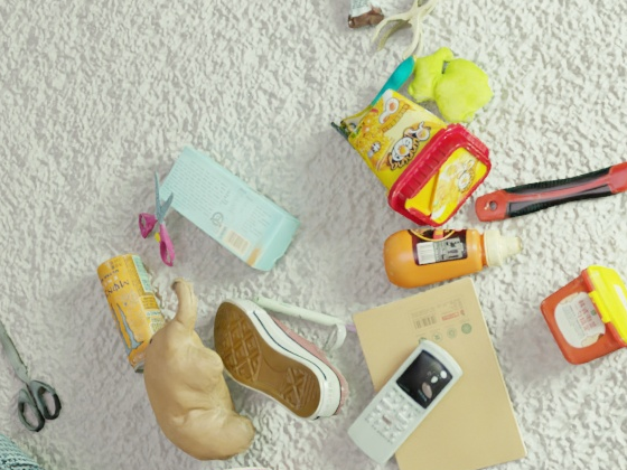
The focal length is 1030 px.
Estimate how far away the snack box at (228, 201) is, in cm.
125.9
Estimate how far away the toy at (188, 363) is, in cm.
121.0
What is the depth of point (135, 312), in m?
1.270
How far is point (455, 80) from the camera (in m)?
1.149
